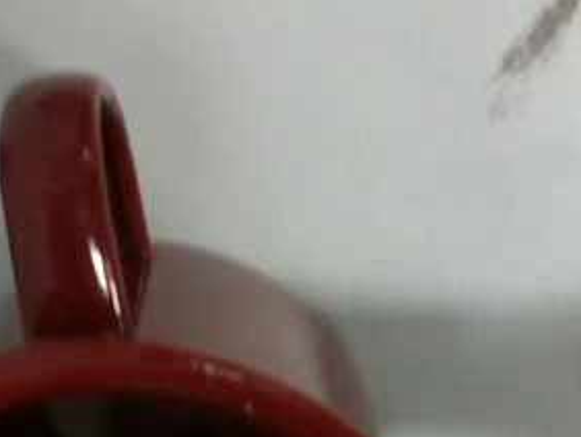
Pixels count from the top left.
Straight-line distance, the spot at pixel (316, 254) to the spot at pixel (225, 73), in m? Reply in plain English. Roughly 0.038 meters.
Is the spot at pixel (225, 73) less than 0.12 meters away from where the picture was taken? No.
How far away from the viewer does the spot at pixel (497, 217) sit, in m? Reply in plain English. Estimated at 0.240 meters.
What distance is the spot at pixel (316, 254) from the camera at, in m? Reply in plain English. That's 0.239 meters.
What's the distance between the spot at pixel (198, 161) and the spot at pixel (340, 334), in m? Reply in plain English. It comes to 0.044 meters.
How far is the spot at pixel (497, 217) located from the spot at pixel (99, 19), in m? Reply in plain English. Approximately 0.083 meters.
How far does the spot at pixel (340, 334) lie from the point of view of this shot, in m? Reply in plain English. It's about 0.242 meters away.
